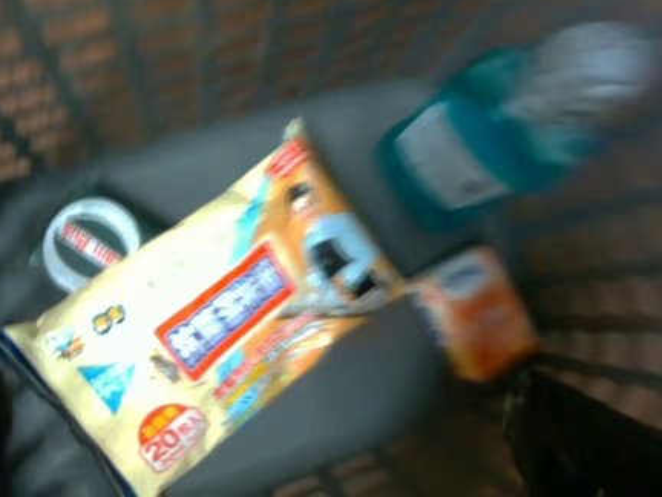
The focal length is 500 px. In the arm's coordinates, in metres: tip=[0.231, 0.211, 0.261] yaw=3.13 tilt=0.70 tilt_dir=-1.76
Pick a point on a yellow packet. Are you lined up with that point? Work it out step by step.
Yellow packet: pixel (226, 313)
Where the gripper would land, going straight down: (207, 356)
Gap right in the picture ≈ 0.010 m
Gap up in the picture ≈ 0.025 m
Picture right, in the arm's axes = (cos(yaw), sin(yaw)) = (cos(3.13), sin(3.13)) = (-1.000, 0.012)
Picture up, in the arm's axes = (-sin(yaw), cos(yaw)) = (-0.012, -1.000)
Move = gap right · picture right + gap up · picture up = 0.010 · (-1.000, 0.012) + 0.025 · (-0.012, -1.000) = (-0.010, -0.025) m
Goal = tip + move = (0.231, 0.211) + (-0.010, -0.025) = (0.221, 0.186) m
Distance to move = √((-0.010)² + (-0.025)²) = 0.027 m
Lined up (within 0.02 m)? 0.027 ≥ 0.02, so no
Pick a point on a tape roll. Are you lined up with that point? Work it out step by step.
Tape roll: pixel (94, 236)
Where the gripper would land, going straight down: (207, 356)
Gap right in the picture ≈ -0.071 m
Gap up in the picture ≈ 0.069 m
Picture right, in the arm's axes = (cos(yaw), sin(yaw)) = (cos(3.13), sin(3.13)) = (-1.000, 0.012)
Picture up, in the arm's axes = (-sin(yaw), cos(yaw)) = (-0.012, -1.000)
Move = gap right · picture right + gap up · picture up = -0.071 · (-1.000, 0.012) + 0.069 · (-0.012, -1.000) = (0.070, -0.070) m
Goal = tip + move = (0.231, 0.211) + (0.070, -0.070) = (0.301, 0.141) m
Distance to move = √(0.070² + (-0.070)²) = 0.099 m
Lined up (within 0.02 m)? 0.099 ≥ 0.02, so no
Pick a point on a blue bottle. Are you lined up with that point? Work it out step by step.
Blue bottle: pixel (503, 120)
Where the gripper would land, going straight down: (207, 356)
Gap right in the picture ≈ 0.128 m
Gap up in the picture ≈ 0.111 m
Picture right, in the arm's axes = (cos(yaw), sin(yaw)) = (cos(3.13), sin(3.13)) = (-1.000, 0.012)
Picture up, in the arm's axes = (-sin(yaw), cos(yaw)) = (-0.012, -1.000)
Move = gap right · picture right + gap up · picture up = 0.128 · (-1.000, 0.012) + 0.111 · (-0.012, -1.000) = (-0.129, -0.109) m
Goal = tip + move = (0.231, 0.211) + (-0.129, -0.109) = (0.102, 0.102) m
Distance to move = √((-0.129)² + (-0.109)²) = 0.169 m
Lined up (within 0.02 m)? 0.169 ≥ 0.02, so no
